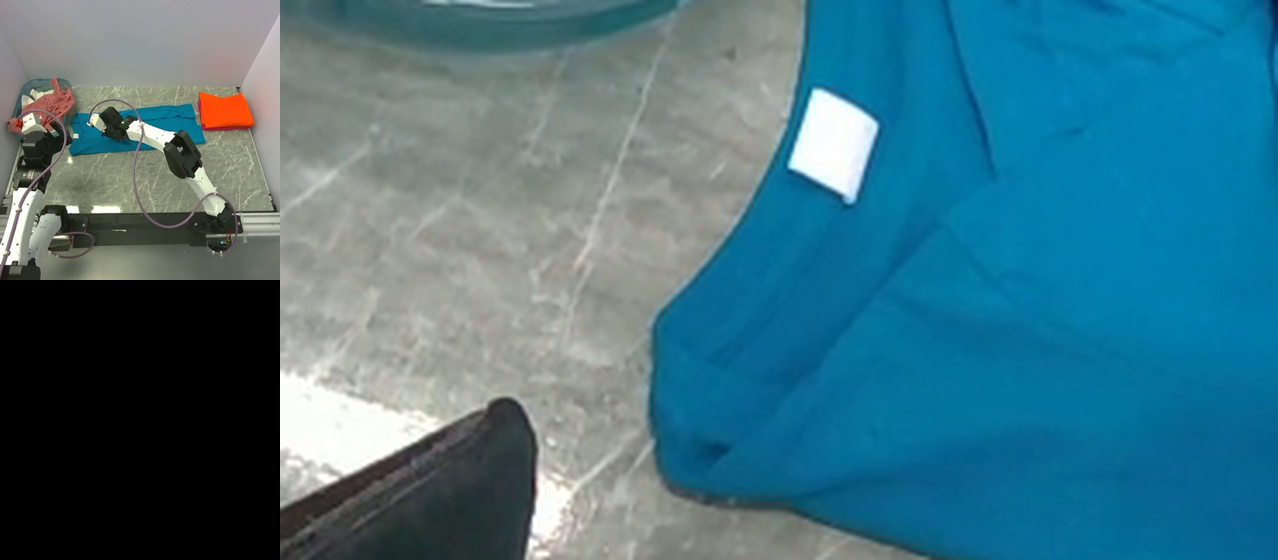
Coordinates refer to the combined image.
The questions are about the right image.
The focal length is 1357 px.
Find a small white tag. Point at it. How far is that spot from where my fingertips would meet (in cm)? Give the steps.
Where the fingertips would meet: pixel (915, 449), depth: about 14.9 cm
Small white tag: pixel (830, 143), depth: about 38.0 cm
Ahead = object depth - fingertip depth = 38.0 - 14.9 = 23.1 cm
Right of the fingertips: about -3.3 cm
Down from the fingertips: about -5.8 cm
Total distance = sqrt(ahead^2 + right^2 + down^2) = sqrt(23.1^2 + (-3.3)^2 + (-5.8)^2) = 24.0 cm
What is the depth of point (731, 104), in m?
0.38
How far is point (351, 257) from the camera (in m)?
0.33
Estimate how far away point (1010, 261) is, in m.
0.40
